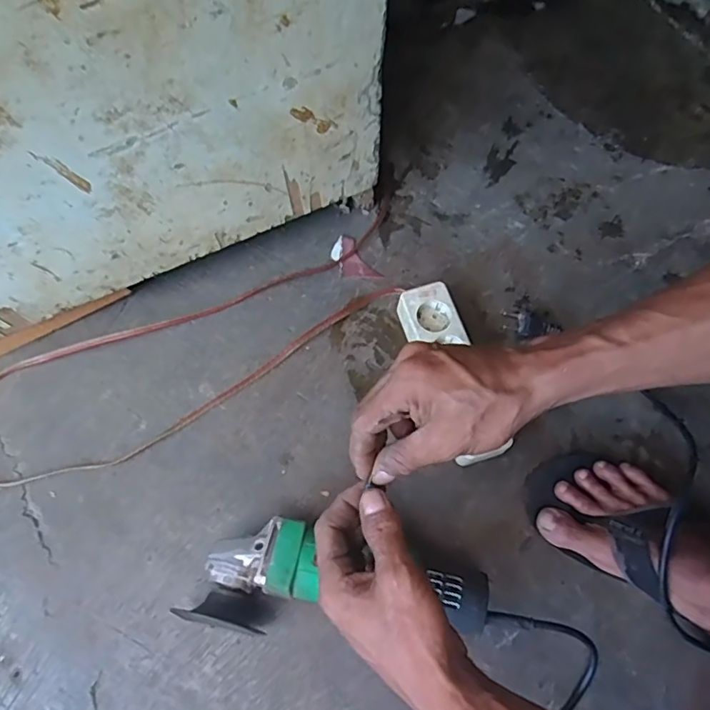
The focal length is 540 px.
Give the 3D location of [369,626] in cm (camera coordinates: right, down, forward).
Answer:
(0.9, 16.2, 32.0)

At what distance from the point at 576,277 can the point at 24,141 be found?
1.939 ft

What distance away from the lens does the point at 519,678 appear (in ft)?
1.66

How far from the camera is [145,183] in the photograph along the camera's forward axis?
1.571 ft

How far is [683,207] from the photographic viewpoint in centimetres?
73.0

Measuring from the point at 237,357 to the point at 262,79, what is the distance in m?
0.29

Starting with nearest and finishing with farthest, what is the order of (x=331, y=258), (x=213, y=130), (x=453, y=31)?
1. (x=213, y=130)
2. (x=331, y=258)
3. (x=453, y=31)

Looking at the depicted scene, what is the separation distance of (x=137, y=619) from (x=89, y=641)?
0.05m

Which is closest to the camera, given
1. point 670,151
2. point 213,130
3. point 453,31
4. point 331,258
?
point 213,130

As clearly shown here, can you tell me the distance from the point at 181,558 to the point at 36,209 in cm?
34.9

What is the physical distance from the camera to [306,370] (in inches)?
24.11

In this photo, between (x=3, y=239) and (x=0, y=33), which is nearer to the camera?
(x=0, y=33)

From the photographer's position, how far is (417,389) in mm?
337

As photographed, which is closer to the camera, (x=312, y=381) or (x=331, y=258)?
(x=312, y=381)

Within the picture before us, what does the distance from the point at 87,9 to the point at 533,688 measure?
64.6 cm

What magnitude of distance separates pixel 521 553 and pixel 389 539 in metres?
0.27

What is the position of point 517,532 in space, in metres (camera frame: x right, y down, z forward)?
(0.169, 0.184, 0.556)

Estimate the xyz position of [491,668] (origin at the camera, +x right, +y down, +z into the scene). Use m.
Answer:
(0.131, 0.299, 0.512)

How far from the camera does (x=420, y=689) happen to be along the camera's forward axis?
306 millimetres

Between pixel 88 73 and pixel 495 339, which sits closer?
pixel 88 73

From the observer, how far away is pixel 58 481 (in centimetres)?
55.9

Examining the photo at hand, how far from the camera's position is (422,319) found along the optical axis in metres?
0.62

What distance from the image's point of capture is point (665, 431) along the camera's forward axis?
589mm
